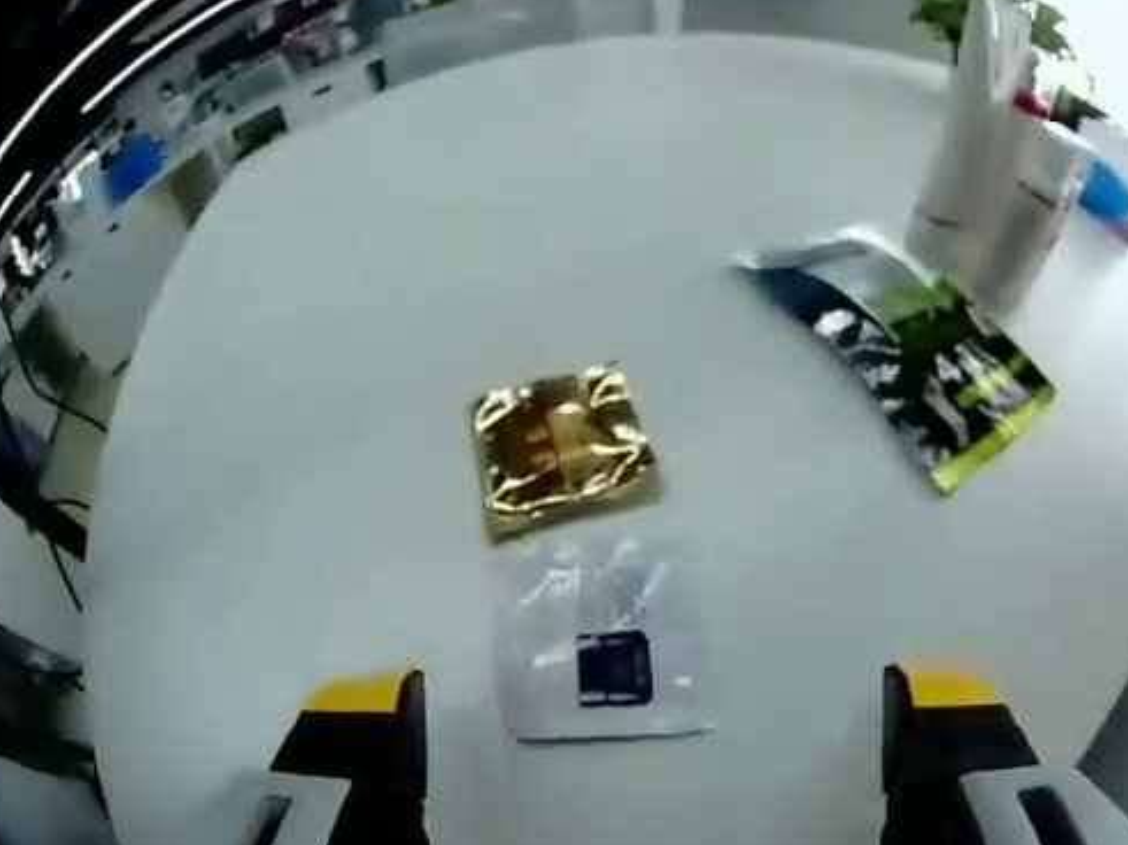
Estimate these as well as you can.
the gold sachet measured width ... 62 mm
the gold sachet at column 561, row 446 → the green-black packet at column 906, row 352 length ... 159 mm
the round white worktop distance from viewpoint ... 244 mm
